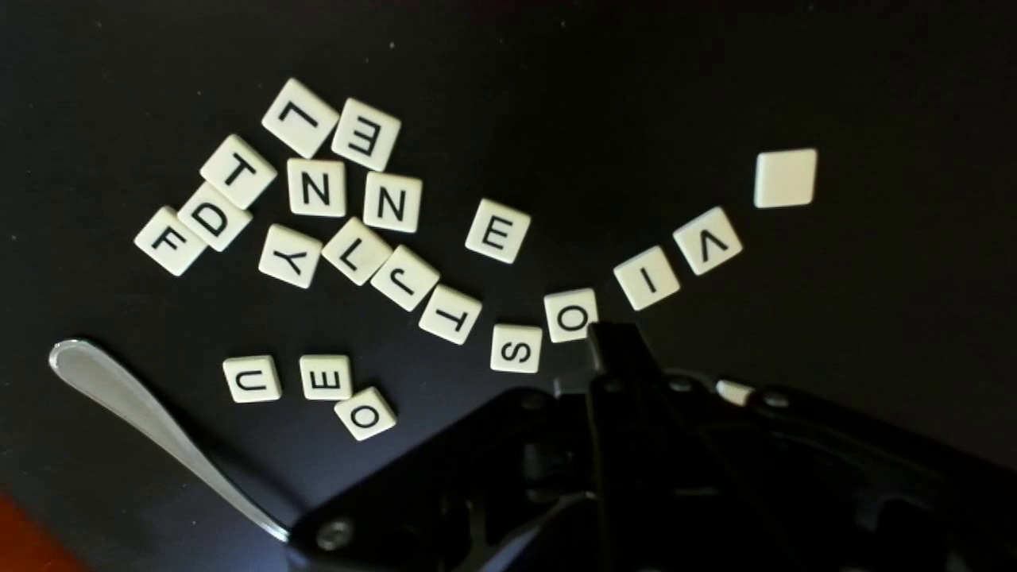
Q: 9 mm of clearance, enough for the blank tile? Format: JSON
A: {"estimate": false}
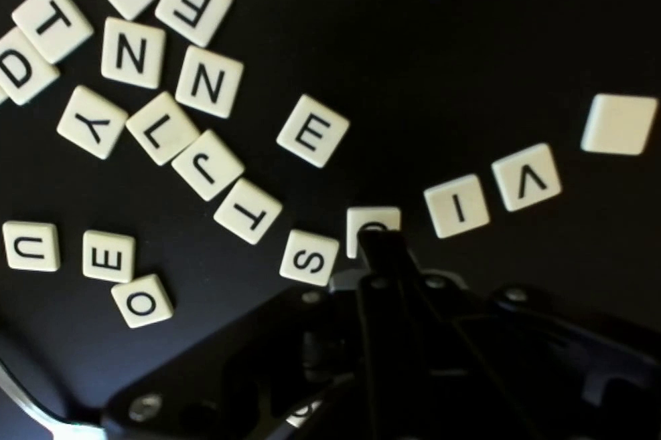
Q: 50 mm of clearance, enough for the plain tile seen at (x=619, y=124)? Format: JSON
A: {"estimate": true}
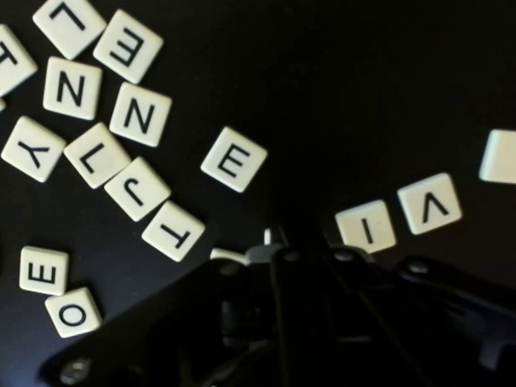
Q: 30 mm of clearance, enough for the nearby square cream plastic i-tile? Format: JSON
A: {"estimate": true}
